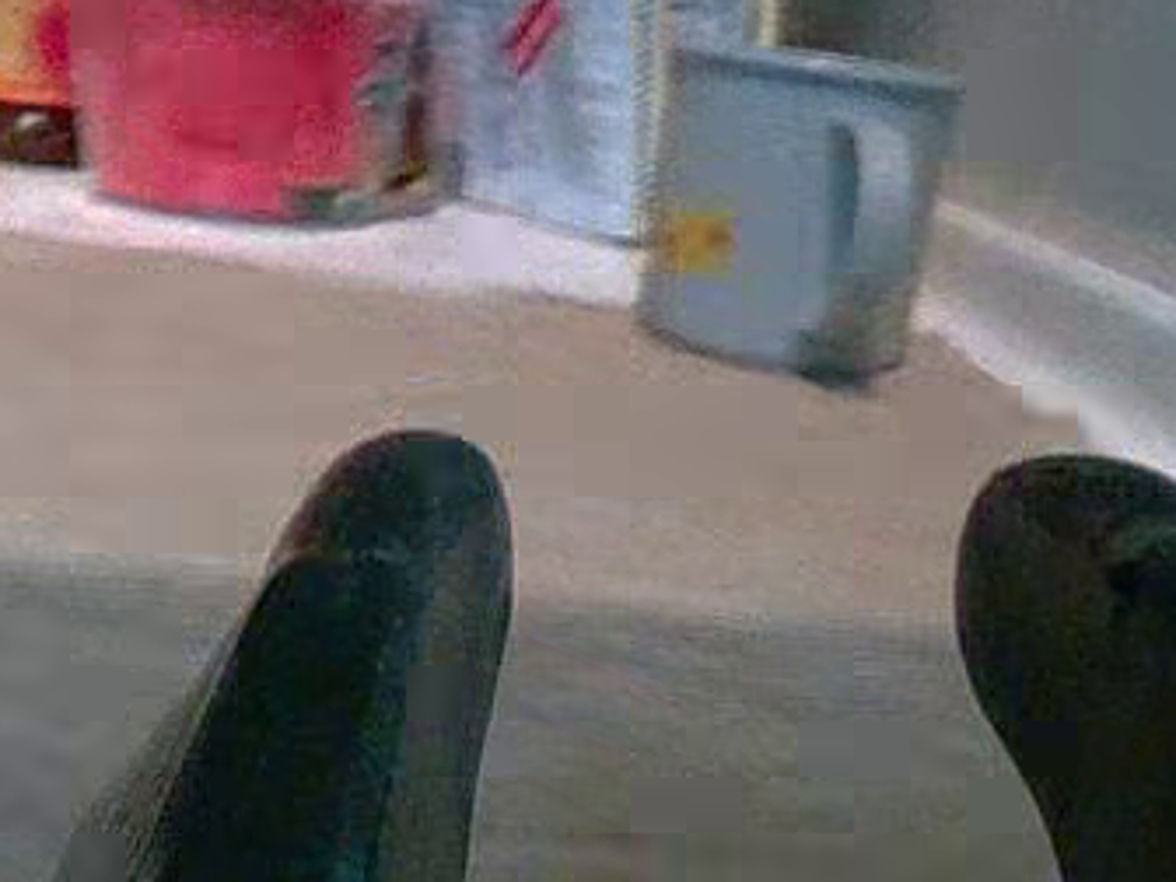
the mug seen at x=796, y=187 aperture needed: 7.1 cm.
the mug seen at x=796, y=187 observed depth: 35.5 cm.
